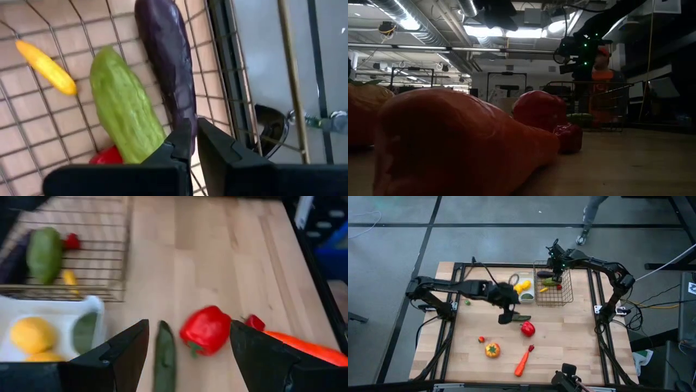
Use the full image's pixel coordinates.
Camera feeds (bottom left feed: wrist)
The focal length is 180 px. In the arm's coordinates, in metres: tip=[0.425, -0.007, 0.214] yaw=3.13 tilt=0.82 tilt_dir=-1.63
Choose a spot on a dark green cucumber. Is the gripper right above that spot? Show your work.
Dark green cucumber: pixel (165, 356)
Where the gripper would land: (176, 362)
Error right in the picture ≈ -0.019 m
Error up in the picture ≈ 0.009 m
Picture right, in the arm's axes = (cos(yaw), sin(yaw)) = (cos(3.13), sin(3.13)) = (-1.000, 0.012)
Picture up, in the arm's axes = (-sin(yaw), cos(yaw)) = (-0.012, -1.000)
Move = error right × picture right + error up × picture up = -0.019 × (-1.000, 0.012) + 0.009 × (-0.012, -1.000) = (0.019, -0.009) m
Goal = tip + move = (0.425, -0.007) + (0.019, -0.009) = (0.444, -0.016) m
Distance to move = √(0.019² + (-0.009)²) = 0.021 m
Lined up (within 0.02 m)? 0.021 ≥ 0.02, so no
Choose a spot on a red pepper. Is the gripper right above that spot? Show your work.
Red pepper: pixel (207, 328)
Where the gripper would land: (176, 362)
Error right in the picture ≈ 0.045 m
Error up in the picture ≈ 0.046 m
Picture right, in the arm's axes = (cos(yaw), sin(yaw)) = (cos(3.13), sin(3.13)) = (-1.000, 0.012)
Picture up, in the arm's axes = (-sin(yaw), cos(yaw)) = (-0.012, -1.000)
Move = error right × picture right + error up × picture up = 0.045 × (-1.000, 0.012) + 0.046 × (-0.012, -1.000) = (-0.046, -0.045) m
Goal = tip + move = (0.425, -0.007) + (-0.046, -0.045) = (0.379, -0.052) m
Distance to move = √((-0.046)² + (-0.045)²) = 0.064 m
Lined up (within 0.02 m)? 0.064 ≥ 0.02, so no
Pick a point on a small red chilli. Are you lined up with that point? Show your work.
Small red chilli: pixel (254, 322)
Where the gripper would land: (176, 362)
Error right in the picture ≈ 0.147 m
Error up in the picture ≈ 0.072 m
Picture right, in the arm's axes = (cos(yaw), sin(yaw)) = (cos(3.13), sin(3.13)) = (-1.000, 0.012)
Picture up, in the arm's axes = (-sin(yaw), cos(yaw)) = (-0.012, -1.000)
Move = error right × picture right + error up × picture up = 0.147 × (-1.000, 0.012) + 0.072 × (-0.012, -1.000) = (-0.148, -0.070) m
Goal = tip + move = (0.425, -0.007) + (-0.148, -0.070) = (0.277, -0.077) m
Distance to move = √((-0.148)² + (-0.070)²) = 0.164 m
Lined up (within 0.02 m)? 0.164 ≥ 0.02, so no
